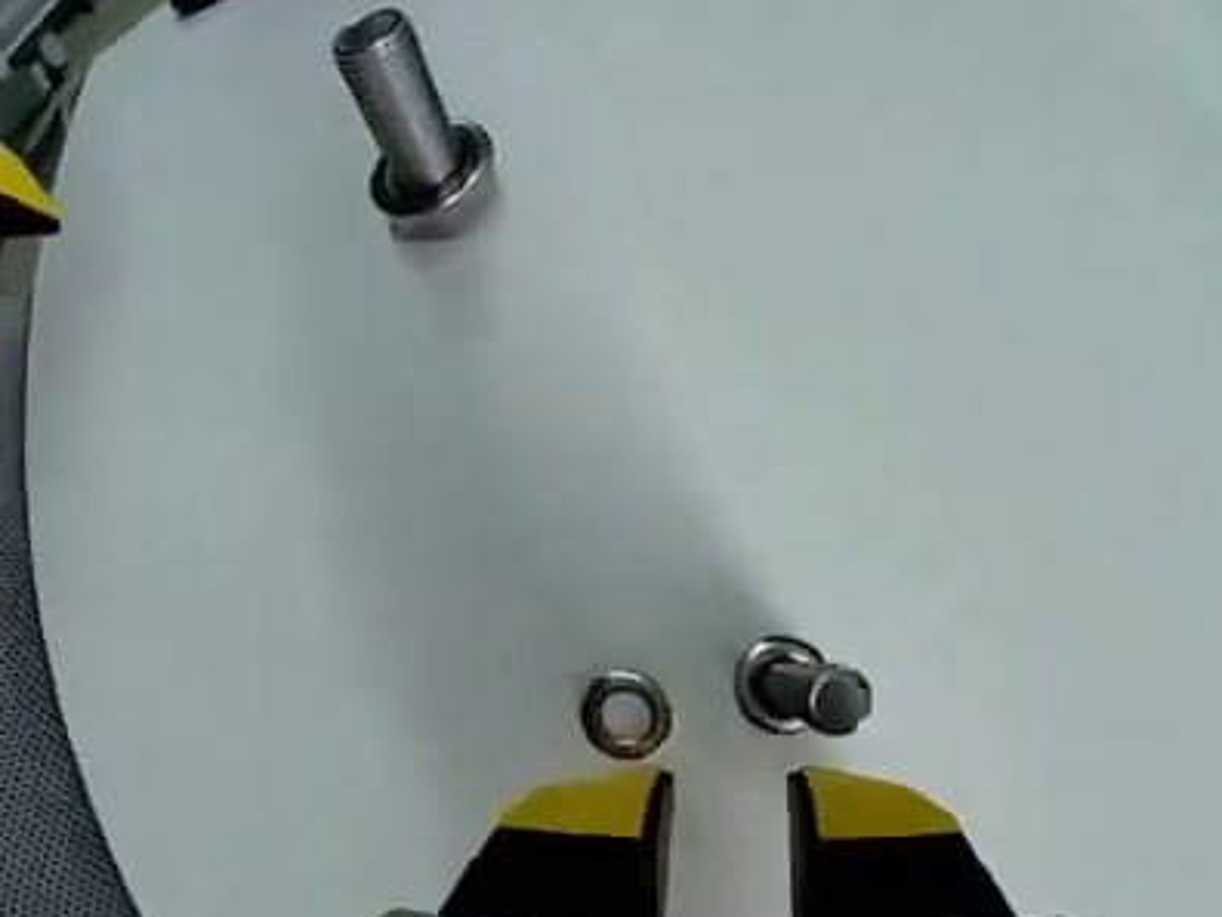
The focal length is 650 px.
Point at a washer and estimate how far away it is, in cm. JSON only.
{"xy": [627, 714], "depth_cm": 13.5}
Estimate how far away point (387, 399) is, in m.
0.153
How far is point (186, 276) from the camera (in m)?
0.165
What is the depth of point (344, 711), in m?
0.133
